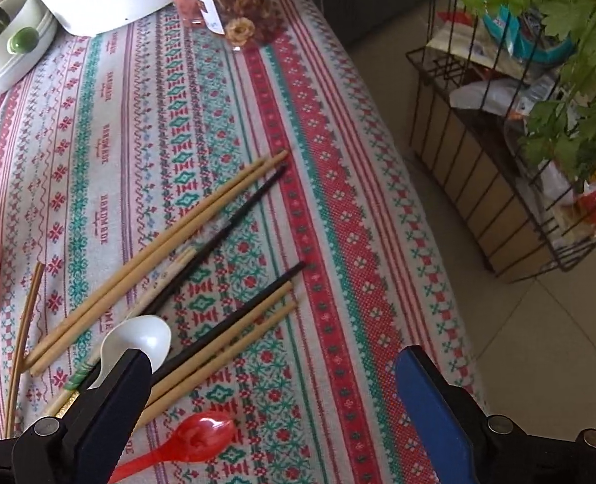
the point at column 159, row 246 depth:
22.2 cm
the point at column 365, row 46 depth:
67.5 cm
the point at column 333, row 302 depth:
19.9 cm
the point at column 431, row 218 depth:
54.7 cm
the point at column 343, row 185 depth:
22.2 cm
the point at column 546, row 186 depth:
28.8 cm
